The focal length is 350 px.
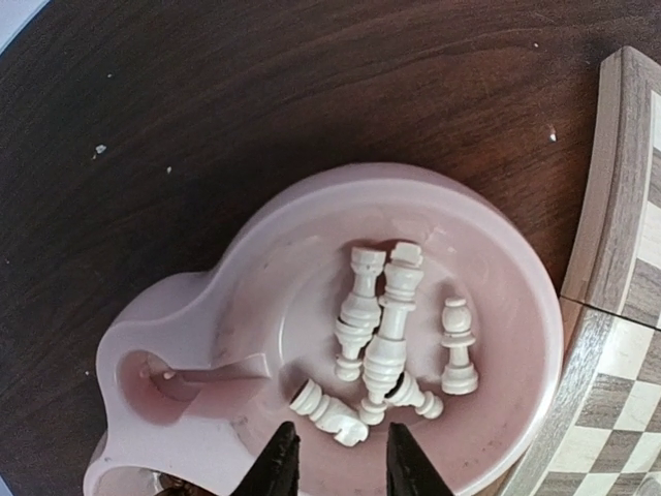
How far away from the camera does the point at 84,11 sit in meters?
0.163

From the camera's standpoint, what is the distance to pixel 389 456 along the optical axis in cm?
8.7

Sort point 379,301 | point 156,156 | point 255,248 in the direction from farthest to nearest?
1. point 156,156
2. point 379,301
3. point 255,248

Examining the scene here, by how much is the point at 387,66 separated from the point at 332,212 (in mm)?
94

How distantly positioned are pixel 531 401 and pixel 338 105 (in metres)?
0.155

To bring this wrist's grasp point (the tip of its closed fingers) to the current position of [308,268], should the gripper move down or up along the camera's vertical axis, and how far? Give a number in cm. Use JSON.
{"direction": "up", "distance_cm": 4.9}

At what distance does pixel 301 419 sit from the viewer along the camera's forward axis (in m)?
0.146

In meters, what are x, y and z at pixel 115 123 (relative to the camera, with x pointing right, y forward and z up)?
(-0.133, 0.166, 0.079)

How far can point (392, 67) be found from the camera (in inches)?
6.03

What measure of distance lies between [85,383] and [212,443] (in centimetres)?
13.5

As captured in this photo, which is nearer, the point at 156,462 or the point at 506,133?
the point at 156,462

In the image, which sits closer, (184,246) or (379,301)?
(379,301)

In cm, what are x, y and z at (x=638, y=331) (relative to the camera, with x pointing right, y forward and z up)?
(15.0, 12.8, -3.7)

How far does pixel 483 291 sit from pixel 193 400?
13.0 centimetres

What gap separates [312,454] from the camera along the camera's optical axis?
13.5 cm

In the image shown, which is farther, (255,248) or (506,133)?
(506,133)

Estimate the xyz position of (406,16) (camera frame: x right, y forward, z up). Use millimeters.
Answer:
(35, 150, 126)

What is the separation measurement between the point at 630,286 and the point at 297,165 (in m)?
0.173

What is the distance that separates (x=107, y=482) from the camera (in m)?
0.134

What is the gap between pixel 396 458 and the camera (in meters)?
0.076

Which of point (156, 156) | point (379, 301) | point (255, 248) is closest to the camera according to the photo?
point (255, 248)

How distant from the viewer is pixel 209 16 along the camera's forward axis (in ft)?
0.517

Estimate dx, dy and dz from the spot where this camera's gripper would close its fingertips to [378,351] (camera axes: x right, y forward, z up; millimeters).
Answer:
(15, 47, 14)

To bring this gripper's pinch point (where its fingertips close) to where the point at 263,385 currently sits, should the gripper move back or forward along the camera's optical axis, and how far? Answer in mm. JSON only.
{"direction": "forward", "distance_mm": 50}

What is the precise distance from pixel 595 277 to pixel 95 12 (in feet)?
1.131

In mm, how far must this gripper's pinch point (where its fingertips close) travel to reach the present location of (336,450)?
61

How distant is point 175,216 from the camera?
16.7 centimetres
